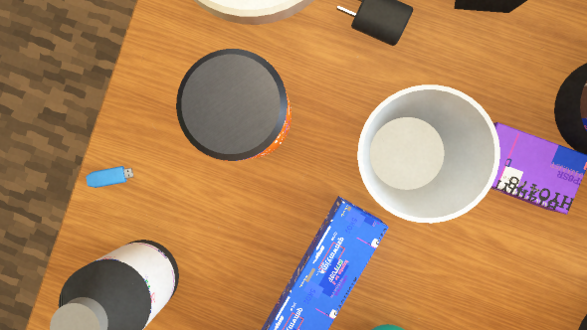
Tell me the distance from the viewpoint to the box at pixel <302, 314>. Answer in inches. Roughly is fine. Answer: 16 in.
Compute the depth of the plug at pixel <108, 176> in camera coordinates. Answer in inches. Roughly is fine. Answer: 17 in.
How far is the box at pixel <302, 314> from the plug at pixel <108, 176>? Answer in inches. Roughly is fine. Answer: 7 in.
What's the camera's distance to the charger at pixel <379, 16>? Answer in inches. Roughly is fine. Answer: 16 in.
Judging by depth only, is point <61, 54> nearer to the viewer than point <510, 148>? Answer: Nope.
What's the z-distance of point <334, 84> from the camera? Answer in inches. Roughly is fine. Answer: 17 in.
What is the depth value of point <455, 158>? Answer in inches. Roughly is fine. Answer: 17 in.
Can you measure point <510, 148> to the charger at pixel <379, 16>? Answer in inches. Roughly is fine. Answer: 5 in.
